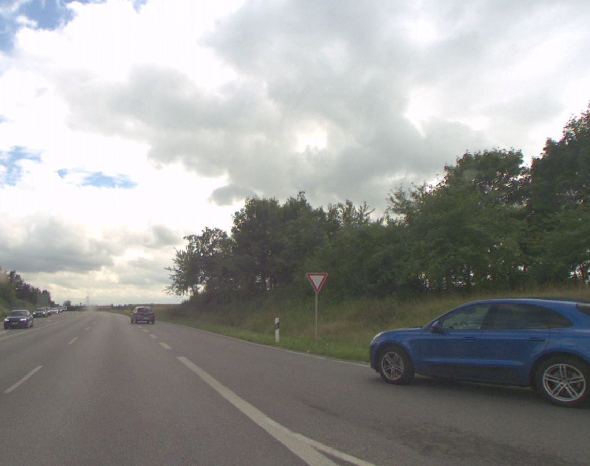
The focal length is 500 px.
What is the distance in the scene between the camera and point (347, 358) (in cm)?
1482

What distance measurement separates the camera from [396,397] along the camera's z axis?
846cm

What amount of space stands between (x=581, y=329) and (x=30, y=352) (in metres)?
15.1

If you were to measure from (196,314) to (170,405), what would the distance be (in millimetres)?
45169

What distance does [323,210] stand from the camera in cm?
4879

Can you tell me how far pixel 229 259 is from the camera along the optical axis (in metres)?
42.1

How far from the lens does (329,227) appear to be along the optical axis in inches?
1792

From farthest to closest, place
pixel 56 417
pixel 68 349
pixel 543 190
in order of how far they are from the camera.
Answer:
pixel 543 190 > pixel 68 349 > pixel 56 417

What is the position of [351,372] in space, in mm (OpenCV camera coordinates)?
(1190, 3111, 11605)

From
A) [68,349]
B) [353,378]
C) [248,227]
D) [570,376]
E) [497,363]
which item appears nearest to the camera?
[570,376]

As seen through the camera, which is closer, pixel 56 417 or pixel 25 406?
pixel 56 417

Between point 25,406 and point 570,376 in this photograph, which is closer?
point 25,406

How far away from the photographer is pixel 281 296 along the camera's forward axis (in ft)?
131

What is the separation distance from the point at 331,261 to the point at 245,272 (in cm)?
982

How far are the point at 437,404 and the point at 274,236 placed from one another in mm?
34571

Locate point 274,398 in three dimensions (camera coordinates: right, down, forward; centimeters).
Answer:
(-35, 261, 788)

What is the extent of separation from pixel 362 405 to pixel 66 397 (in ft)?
15.6

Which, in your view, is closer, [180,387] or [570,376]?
[570,376]

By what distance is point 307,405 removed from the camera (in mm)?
7396

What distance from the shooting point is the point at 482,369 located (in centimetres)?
885

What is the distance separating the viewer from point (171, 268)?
5879cm

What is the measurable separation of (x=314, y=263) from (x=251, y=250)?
11.1 metres

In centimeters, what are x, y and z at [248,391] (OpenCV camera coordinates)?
(-81, 269, 847)
